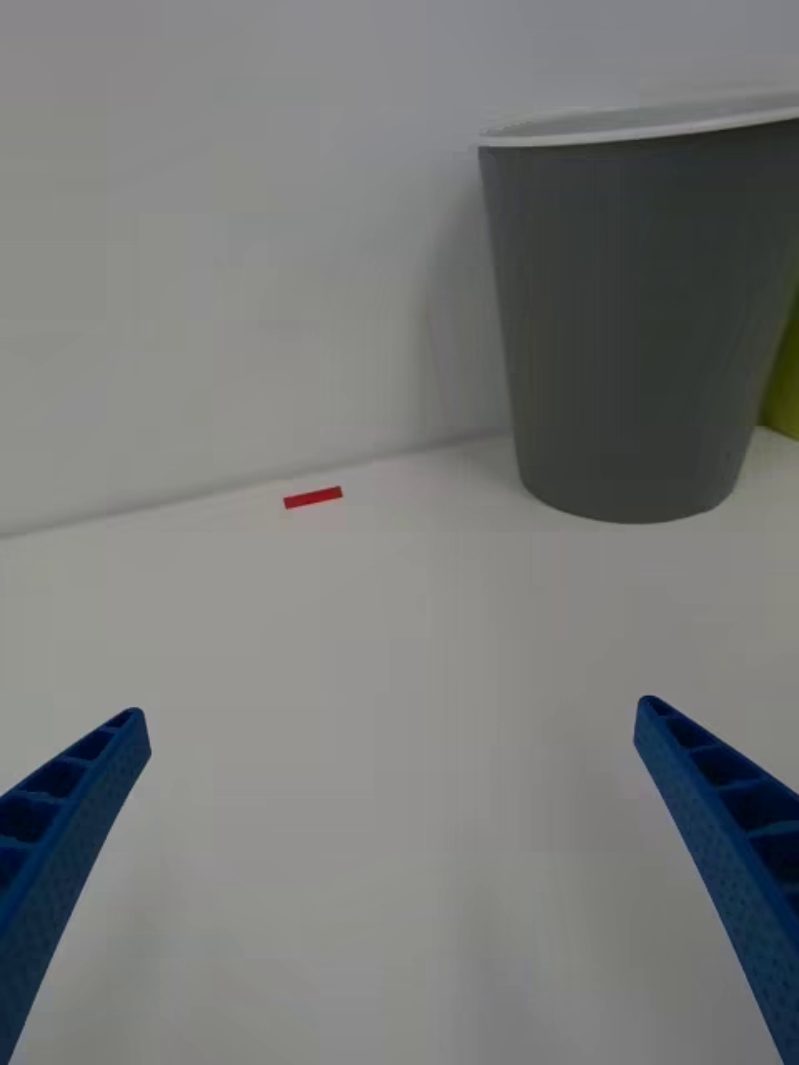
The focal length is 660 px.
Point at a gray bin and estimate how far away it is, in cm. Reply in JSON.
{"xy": [645, 302], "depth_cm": 34.4}
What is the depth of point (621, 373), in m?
0.374
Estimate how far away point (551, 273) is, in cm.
35.9
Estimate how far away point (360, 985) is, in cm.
22.5
